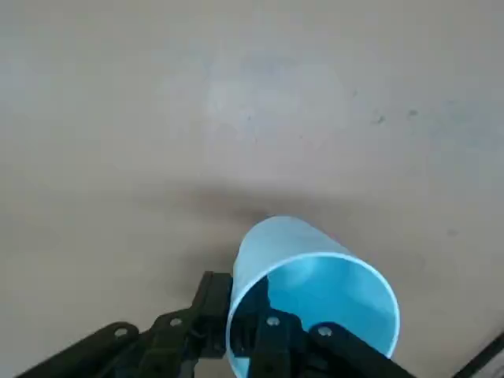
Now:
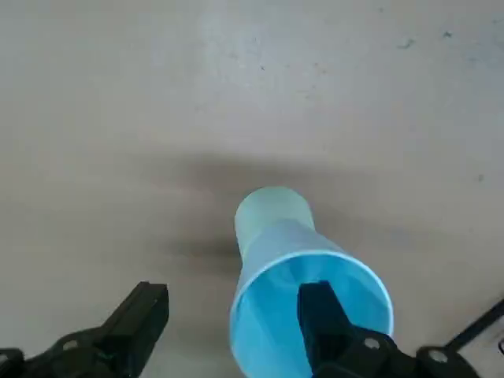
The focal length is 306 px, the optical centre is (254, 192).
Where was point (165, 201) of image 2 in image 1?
[172, 251]
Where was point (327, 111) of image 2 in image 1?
[312, 175]
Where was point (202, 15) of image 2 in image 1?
[207, 98]
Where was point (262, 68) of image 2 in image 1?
[257, 139]
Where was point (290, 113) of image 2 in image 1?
[281, 176]
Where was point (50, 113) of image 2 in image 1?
[78, 175]
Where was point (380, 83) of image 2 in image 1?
[358, 151]
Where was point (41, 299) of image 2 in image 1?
[58, 338]
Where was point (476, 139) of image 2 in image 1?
[445, 199]
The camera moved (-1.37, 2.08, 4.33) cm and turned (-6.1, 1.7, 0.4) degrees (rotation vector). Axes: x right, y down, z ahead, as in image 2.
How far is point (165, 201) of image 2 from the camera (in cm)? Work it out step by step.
Match in image 1: (172, 251)
Lens distortion: small
Corrected for the turn = (172, 251) rotated by (6.1, -1.7, -0.4) degrees = (164, 219)
Shift in y = 219 − 201 = 18 px
Pixels from centre = 219 − 192 = 27 px
Depth = (focal length × move down − pixels from centre × move ahead) / shift = (306 × 2.08 − 27 × 4.33) / 18 = (636.48 − 116.91) / 18 = 519.57 / 18 = 28.9 cm
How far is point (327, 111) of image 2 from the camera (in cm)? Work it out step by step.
Match in image 1: (312, 175)
Lens distortion: small
Corrected for the turn = (312, 175) rotated by (6.1, -1.7, -0.4) degrees = (303, 142)
Shift in y = 142 − 111 = 31 px
Pixels from centre = 142 − 192 = -50 px
Depth = (focal length × move down − pixels from centre × move ahead) / shift = (306 × 2.08 − (-50) × 4.33) / 31 = (636.48 − (-216.5)) / 31 = 852.98 / 31 = 27.5 cm
